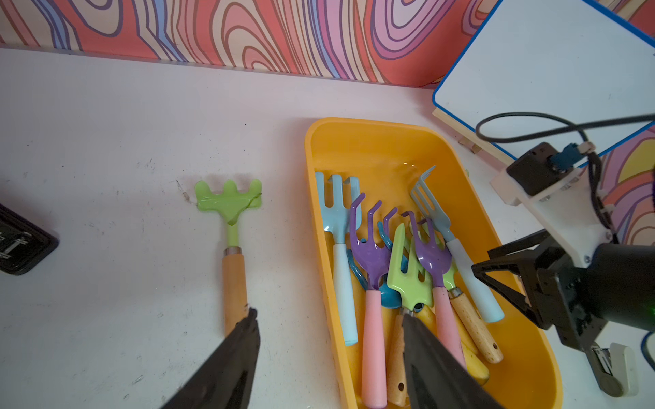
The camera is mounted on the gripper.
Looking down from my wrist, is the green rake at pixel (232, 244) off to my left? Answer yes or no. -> Yes
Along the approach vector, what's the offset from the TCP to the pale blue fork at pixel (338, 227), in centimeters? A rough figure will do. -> Roughly 18 centimeters ahead of the tips.
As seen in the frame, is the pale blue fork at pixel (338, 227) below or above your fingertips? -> In the frame, the pale blue fork at pixel (338, 227) is above the fingertips.
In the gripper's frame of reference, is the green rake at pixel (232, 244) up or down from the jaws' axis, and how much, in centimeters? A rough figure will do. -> The TCP, moving up or down in gripper coordinates to center on the green rake at pixel (232, 244), needs to go 7 centimeters down.
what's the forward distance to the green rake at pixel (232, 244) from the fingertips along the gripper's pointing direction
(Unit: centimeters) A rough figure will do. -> 15 centimeters ahead.
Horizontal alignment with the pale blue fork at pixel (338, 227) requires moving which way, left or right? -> Right, no doubt.
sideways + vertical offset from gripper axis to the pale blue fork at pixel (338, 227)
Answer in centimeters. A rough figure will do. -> It's 1 centimeter right and 7 centimeters down in the gripper's frame.
